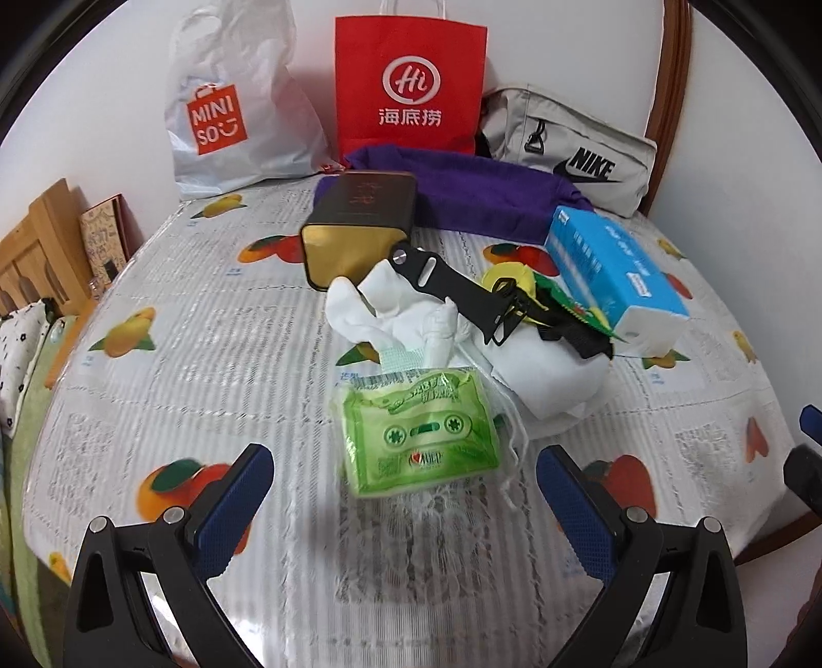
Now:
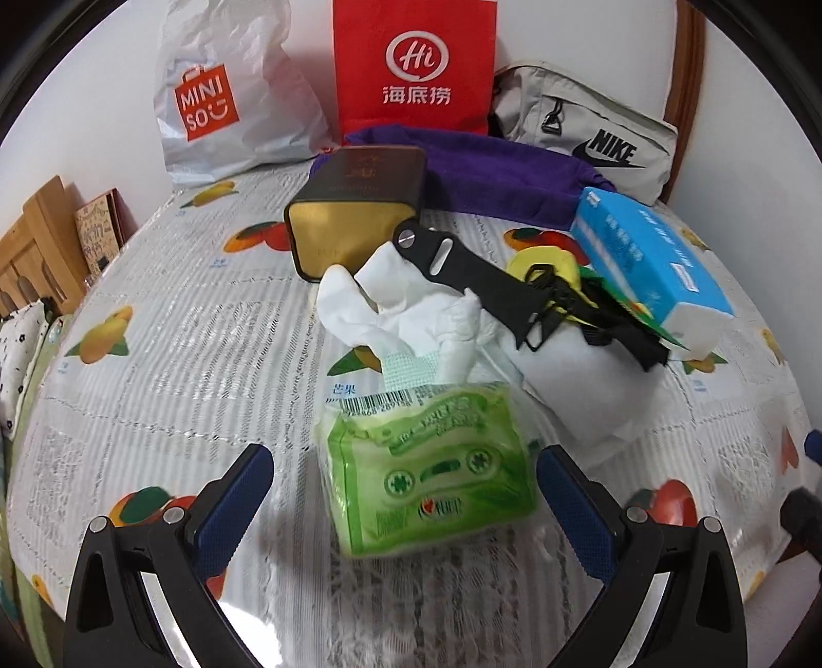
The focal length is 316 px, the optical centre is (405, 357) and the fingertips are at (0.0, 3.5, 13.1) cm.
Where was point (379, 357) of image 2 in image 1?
[378, 350]
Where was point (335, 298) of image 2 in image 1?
[340, 305]
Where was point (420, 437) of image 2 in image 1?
[410, 403]
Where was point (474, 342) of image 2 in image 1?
[452, 340]
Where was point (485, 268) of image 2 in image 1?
[461, 281]
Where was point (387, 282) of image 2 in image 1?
[384, 292]
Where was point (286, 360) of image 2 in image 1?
[301, 354]
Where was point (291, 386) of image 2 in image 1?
[306, 374]
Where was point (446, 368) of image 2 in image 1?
[430, 359]
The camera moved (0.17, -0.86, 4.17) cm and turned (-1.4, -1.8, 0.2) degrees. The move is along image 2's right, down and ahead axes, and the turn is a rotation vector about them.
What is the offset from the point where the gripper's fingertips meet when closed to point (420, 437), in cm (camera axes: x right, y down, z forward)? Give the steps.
In image 1: (410, 403)
Lens distortion: small
Corrected for the turn = (410, 403) rotated by (1.4, 1.8, -0.2) degrees = (420, 395)
Parallax in y = 395 - 437 = -42 px
Pixels from centre = 395 - 357 = 38 px
Depth = (focal length × move down - pixels from centre × move ahead) / parallax = (316 × (-0.86) - 38 × 4.17) / (-42) = (-271.76 - 158.46) / (-42) = -430.22 / (-42) = 10.2 cm
Right of the camera = (x - centre x) × depth / focal length = (420 - 405) × 10.2 / 316 = 0.5 cm
Down from the camera = (y - centre y) × depth / focal length = (437 - 357) × 10.2 / 316 = 2.6 cm
From the fingertips = (right, down, depth) - fingertips = (0.5, 2.6, 10.2) - (0.0, 3.5, 13.1) = (0.5, -0.9, -2.9) cm
Would closing now pinch that exact spot? maybe
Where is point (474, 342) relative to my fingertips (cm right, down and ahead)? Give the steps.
In image 1: (452, 340)
Lens distortion: small
Corrected for the turn = (452, 340) rotated by (1.4, 1.8, -0.2) degrees = (462, 332)
Parallax in x = 462 - 474 = -12 px
Pixels from centre = 462 - 405 = 57 px
Depth = (focal length × move right - pixels from centre × move ahead) / parallax = (316 × 0.17 - 57 × 4.17) / (-12) = (53.72 - 237.69) / (-12) = -183.97 / (-12) = 15.3 cm
Right of the camera = (x - centre x) × depth / focal length = (474 - 405) × 15.3 / 316 = 3.3 cm
Down from the camera = (y - centre y) × depth / focal length = (342 - 357) × 15.3 / 316 = -0.7 cm
From the fingertips = (right, down, depth) - fingertips = (3.3, -0.7, 15.3) - (0.0, 3.5, 13.1) = (3.3, -4.2, 2.2) cm
Would closing now pinch that exact spot? no
